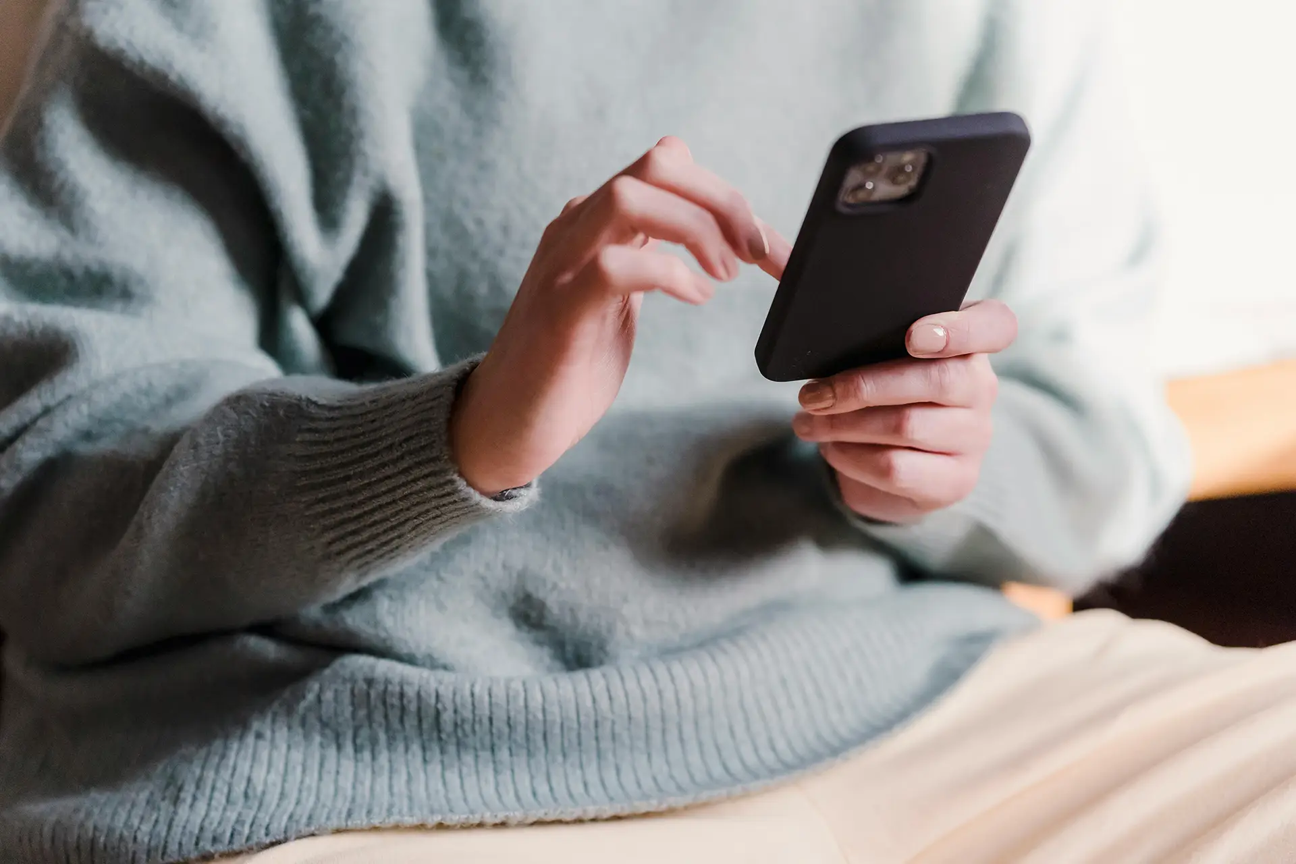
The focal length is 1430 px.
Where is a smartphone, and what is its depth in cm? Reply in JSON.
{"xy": [888, 239], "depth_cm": 57.8}
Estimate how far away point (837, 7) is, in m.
0.81
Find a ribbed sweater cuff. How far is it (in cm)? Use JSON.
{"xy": [387, 470], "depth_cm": 61.8}
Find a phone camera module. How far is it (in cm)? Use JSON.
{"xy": [883, 177], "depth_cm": 54.9}
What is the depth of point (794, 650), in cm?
75.5
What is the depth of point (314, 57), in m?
0.70
